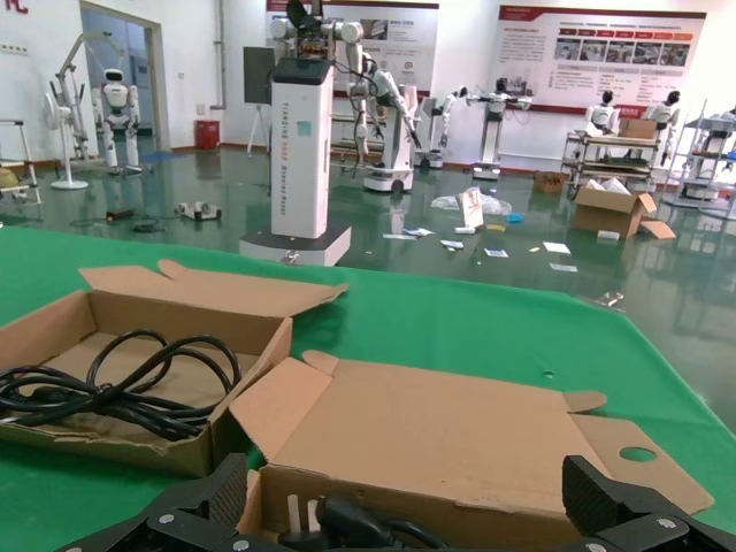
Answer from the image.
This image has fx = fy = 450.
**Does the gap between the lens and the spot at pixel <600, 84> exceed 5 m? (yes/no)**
Yes

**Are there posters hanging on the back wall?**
Yes, there are.

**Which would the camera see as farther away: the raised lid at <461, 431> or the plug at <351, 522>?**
The raised lid

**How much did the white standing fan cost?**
Can't tell from the photo.

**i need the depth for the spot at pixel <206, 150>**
7.084 m

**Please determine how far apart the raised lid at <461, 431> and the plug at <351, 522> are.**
0.142 m

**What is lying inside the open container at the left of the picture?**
It is a coiled black cable.

